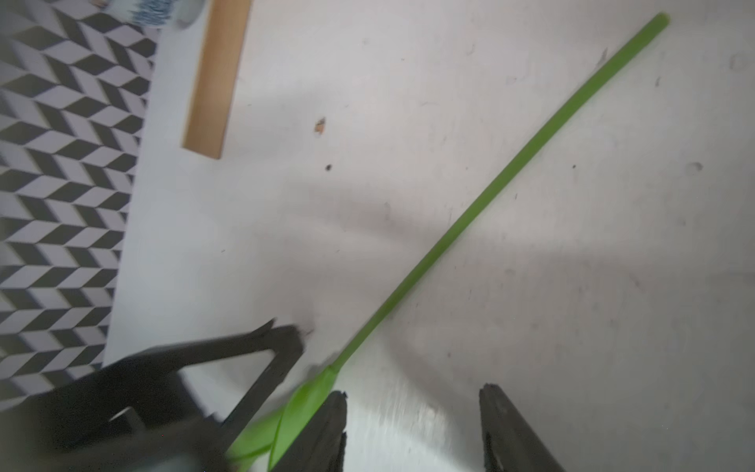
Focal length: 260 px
1. How much lateral travel brings the tool tip in line with the green stem? (in cm) Answer in a sentence.
Laterally, the green stem lies away from the gripper tips by 8.3 centimetres to the right.
2. What's the tool-frame vertical offset between the gripper's line and the green stem? (in cm) Answer in a sentence.
According to the wrist camera, the green stem sits relative to the claw's center line at 10.8 centimetres up.
3. Forward distance along the tool axis, fingertips to the green stem? (in cm) Answer in a sentence.
Depth-wise, along the approach, the green stem lies in front of the fingers by 4.7 centimetres.
